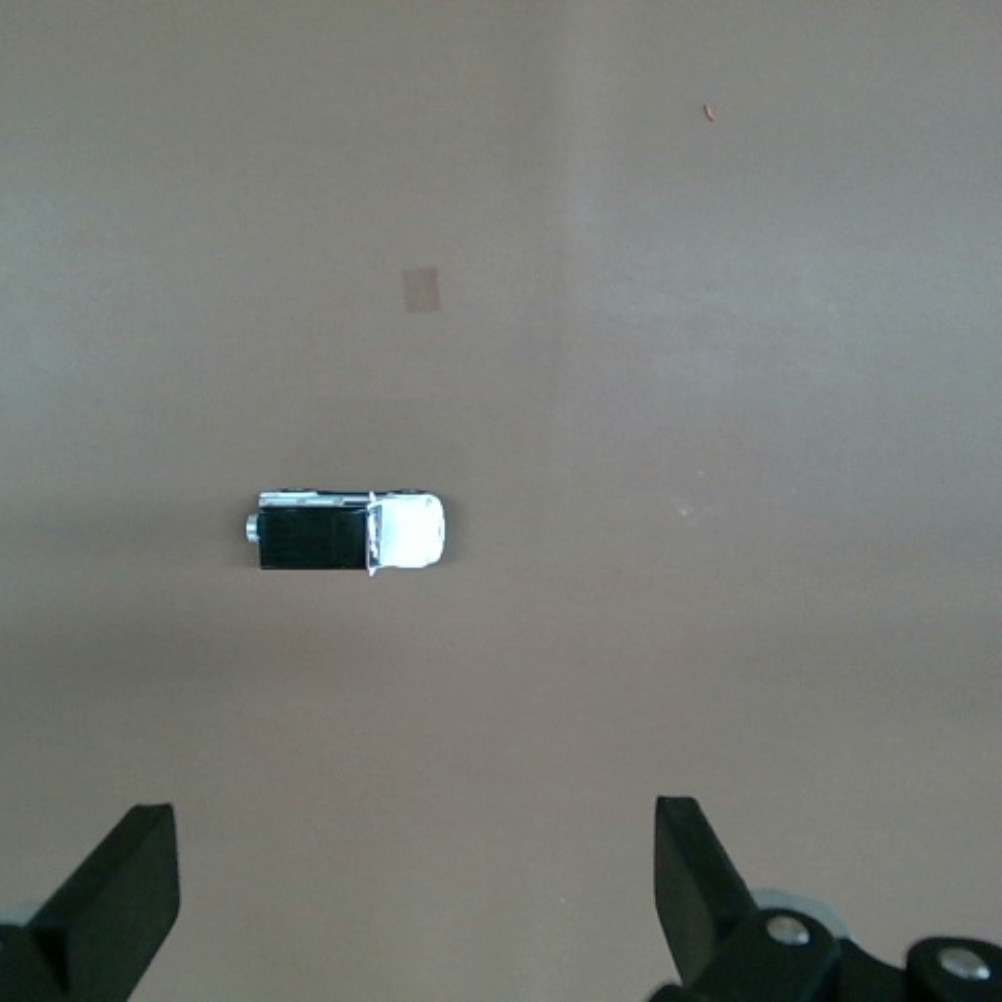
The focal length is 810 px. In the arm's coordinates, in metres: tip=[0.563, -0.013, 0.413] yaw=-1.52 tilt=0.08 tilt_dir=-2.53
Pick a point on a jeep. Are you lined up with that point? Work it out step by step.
Jeep: pixel (349, 533)
Going straight down, the gripper lands at: (431, 509)
Offset right in the image: about -0.054 m
Offset up in the image: about -0.011 m
Image right, in the arm's axes = (cos(yaw), sin(yaw)) = (cos(-1.52), sin(-1.52)) = (0.051, -0.999)
Image up, in the arm's axes = (-sin(yaw), cos(yaw)) = (0.999, 0.051)
Move = offset right * image right + offset up * image up = -0.054 * (0.051, -0.999) + (-0.011) * (0.999, 0.051) = (-0.014, 0.053) m
New position = tip + move = (0.563, -0.013) + (-0.014, 0.053) = (0.549, 0.040) m
Length of the move = sqrt((-0.014)^2 + 0.053^2) = 0.055 m
Lined up (within 0.02 m)? 0.055 >= 0.02, so no
